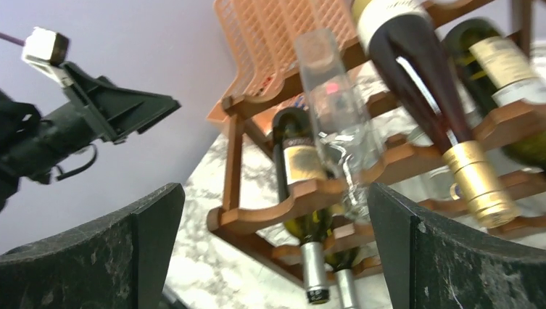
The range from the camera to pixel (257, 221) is 34.2 cm.
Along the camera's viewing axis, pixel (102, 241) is 8.6 cm out.
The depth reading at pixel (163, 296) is 68.2 cm.
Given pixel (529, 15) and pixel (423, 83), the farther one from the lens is pixel (529, 15).
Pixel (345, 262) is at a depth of 46.8 cm.
